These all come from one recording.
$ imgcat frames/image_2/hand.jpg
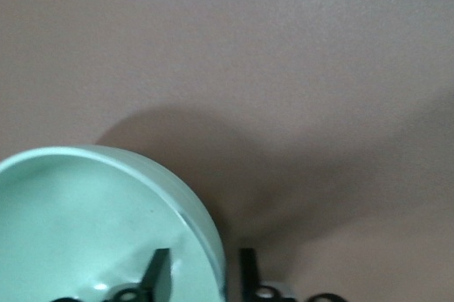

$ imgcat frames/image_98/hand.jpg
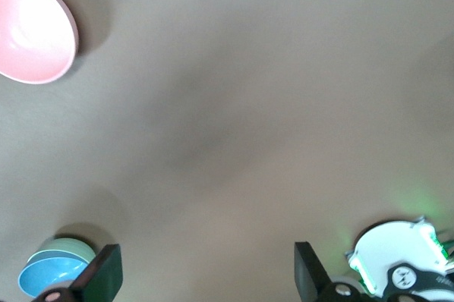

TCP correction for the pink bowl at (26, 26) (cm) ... 26.3 left and 18.6 up
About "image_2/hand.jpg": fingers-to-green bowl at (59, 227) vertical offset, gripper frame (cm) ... 1.2 up
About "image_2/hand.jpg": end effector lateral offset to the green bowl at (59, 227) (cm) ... 7.9 left
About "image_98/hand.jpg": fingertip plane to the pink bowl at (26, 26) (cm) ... 25.8
